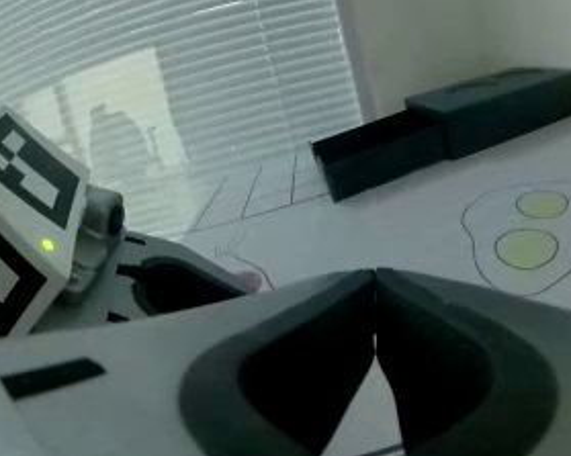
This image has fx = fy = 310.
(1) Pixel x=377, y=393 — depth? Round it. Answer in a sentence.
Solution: The distance between the lens and pixel x=377, y=393 is 7 inches.
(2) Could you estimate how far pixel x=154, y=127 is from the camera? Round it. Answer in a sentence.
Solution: Pixel x=154, y=127 lies at roughly 24 inches from the camera.
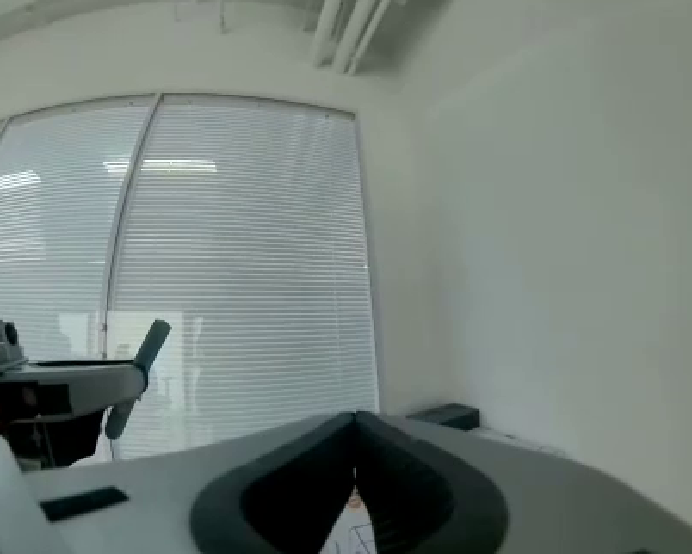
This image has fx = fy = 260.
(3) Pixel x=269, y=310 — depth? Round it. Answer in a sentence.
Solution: The distance between the lens and pixel x=269, y=310 is 38 inches.
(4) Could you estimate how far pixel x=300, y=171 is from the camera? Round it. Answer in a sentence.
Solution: Pixel x=300, y=171 lies at roughly 45 inches from the camera.
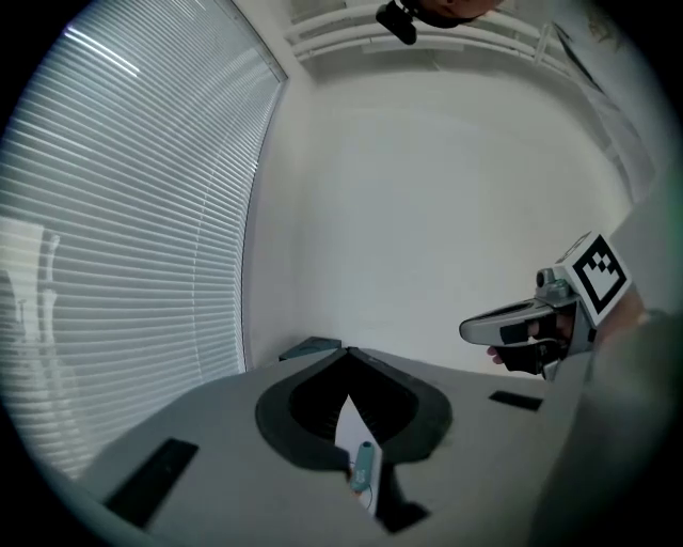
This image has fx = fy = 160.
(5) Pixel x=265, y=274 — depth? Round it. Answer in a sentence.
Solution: The distance between the lens and pixel x=265, y=274 is 23 inches.
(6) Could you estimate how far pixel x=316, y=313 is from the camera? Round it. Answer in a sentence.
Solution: Pixel x=316, y=313 lies at roughly 28 inches from the camera.
